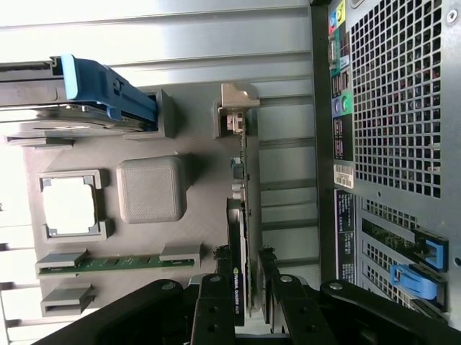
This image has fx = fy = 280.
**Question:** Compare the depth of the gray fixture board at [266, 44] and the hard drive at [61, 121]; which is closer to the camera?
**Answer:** the hard drive

